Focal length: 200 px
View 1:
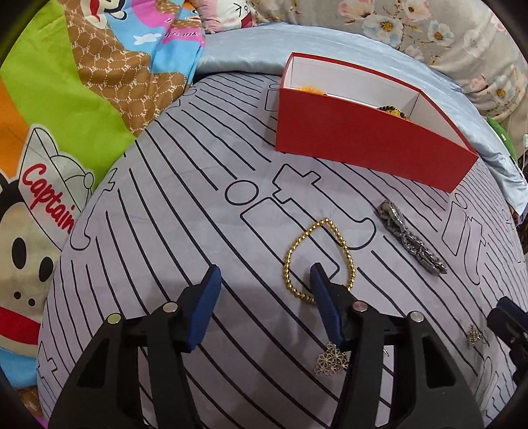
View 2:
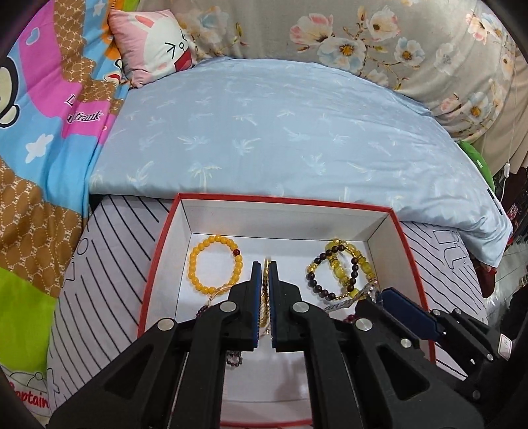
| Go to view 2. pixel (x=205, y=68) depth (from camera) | 61.3 cm |
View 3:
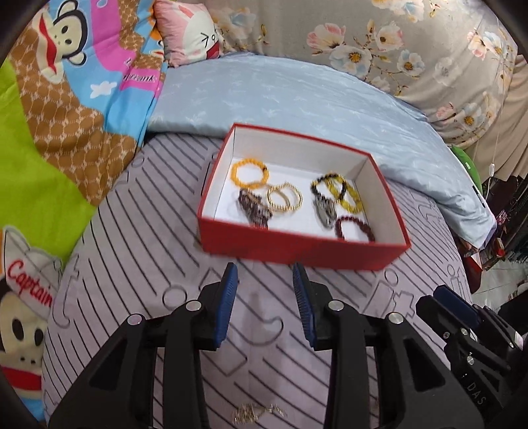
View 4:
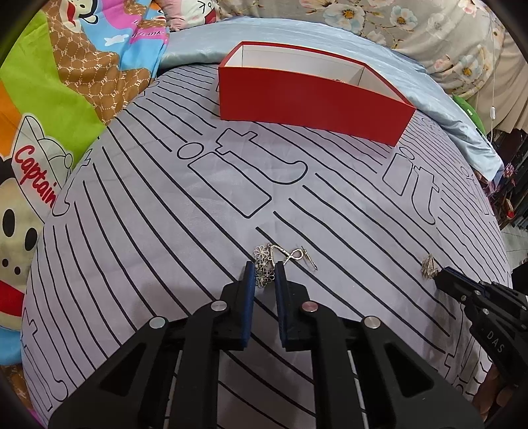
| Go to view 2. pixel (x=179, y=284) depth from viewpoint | 18.3 cm |
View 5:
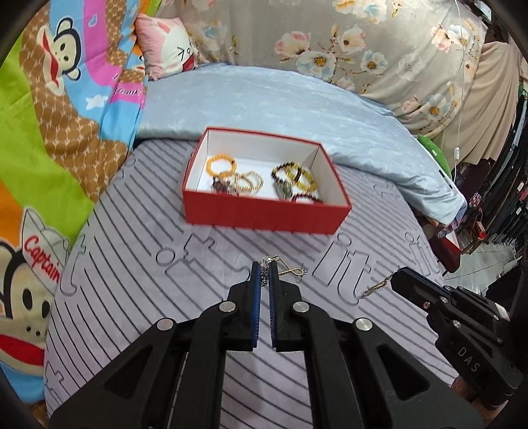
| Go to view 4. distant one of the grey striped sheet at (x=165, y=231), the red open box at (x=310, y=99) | the red open box |
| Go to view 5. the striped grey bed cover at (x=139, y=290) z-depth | 19.6 cm |
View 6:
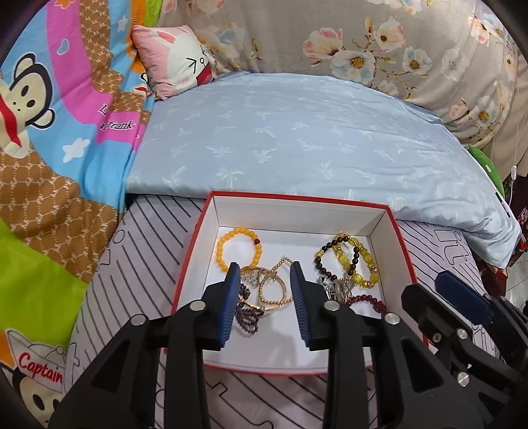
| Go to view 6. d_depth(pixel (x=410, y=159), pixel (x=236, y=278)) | 28.0 cm |
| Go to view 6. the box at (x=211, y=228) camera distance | 24.5 cm |
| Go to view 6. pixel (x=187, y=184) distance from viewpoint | 28.7 cm |
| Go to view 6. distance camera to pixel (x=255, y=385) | 14.6 cm |
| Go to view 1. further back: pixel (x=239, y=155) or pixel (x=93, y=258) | pixel (x=239, y=155) |
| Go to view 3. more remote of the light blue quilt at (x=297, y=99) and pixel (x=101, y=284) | the light blue quilt at (x=297, y=99) |
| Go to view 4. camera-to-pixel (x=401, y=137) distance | 23.8 cm |
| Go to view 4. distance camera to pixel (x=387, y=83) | 21.3 cm |
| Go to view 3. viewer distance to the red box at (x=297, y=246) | 18.5 cm |
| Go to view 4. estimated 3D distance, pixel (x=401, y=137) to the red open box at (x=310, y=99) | 17.0 cm |
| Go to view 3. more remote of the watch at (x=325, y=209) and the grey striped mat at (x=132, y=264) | the watch |
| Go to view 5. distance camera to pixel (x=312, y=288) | 24.8 cm |
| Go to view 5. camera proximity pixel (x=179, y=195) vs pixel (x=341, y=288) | pixel (x=341, y=288) |
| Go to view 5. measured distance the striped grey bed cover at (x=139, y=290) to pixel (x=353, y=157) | 50.4 cm |
